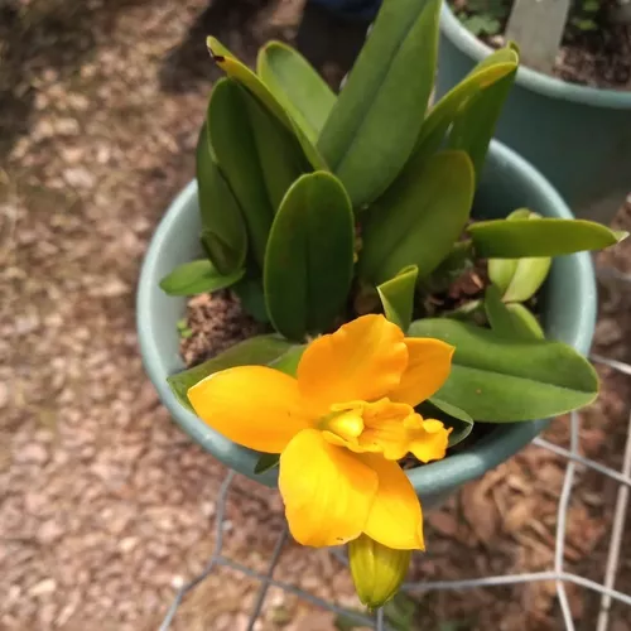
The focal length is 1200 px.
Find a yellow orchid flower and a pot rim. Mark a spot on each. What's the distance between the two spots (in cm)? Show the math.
Yellow orchid flower: pixel (340, 428), depth ≈ 28.6 cm
Pot rim: pixel (424, 473), depth ≈ 34.1 cm
Offset across the image ≈ 3.1 cm
Depth offset = 34.1 − 28.6 = 5.5 cm
Straight-line distance = √(offset across the image² + depth offset²) = √(3.1² + 5.5²) = 6.3 cm
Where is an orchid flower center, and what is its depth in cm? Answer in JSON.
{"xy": [371, 427], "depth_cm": 28.9}
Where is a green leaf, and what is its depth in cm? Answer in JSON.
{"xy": [510, 374], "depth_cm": 33.7}
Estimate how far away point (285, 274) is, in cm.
33.9
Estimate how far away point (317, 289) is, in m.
0.351
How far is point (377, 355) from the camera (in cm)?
28.5
